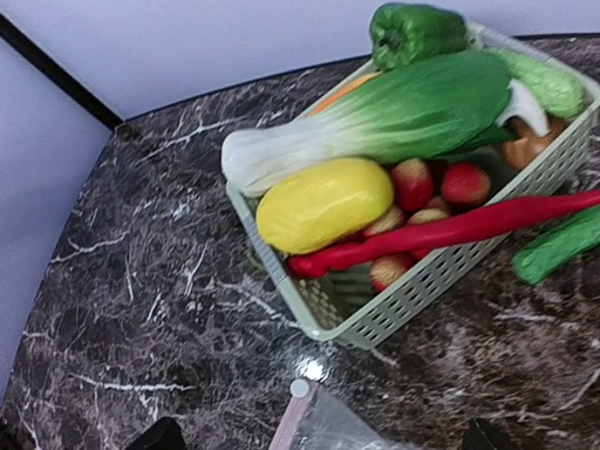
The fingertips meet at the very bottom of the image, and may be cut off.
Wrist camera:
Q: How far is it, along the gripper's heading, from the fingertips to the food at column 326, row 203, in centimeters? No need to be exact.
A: 19 cm.
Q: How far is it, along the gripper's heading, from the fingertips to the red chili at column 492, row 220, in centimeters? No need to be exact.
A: 15 cm.
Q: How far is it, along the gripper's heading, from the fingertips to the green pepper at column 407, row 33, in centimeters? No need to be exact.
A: 29 cm.
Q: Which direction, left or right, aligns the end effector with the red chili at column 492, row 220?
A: Right.
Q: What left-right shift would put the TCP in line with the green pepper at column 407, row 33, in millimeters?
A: Right 72 mm.
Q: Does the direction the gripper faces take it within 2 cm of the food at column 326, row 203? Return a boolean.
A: True
